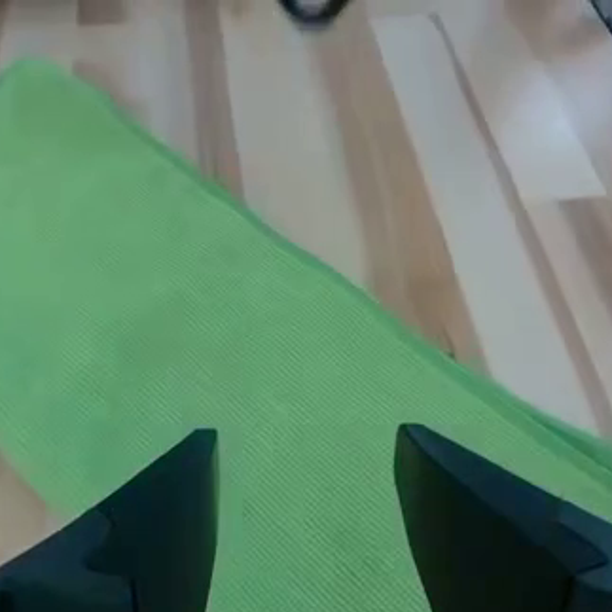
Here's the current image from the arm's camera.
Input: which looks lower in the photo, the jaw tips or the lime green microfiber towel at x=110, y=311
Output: the jaw tips
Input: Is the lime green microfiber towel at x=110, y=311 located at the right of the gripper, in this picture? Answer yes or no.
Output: no
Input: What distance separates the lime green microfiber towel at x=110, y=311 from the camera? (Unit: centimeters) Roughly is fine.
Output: 27
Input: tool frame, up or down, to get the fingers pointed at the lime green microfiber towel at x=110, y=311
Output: down
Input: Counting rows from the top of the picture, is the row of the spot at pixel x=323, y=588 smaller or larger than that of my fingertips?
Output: larger
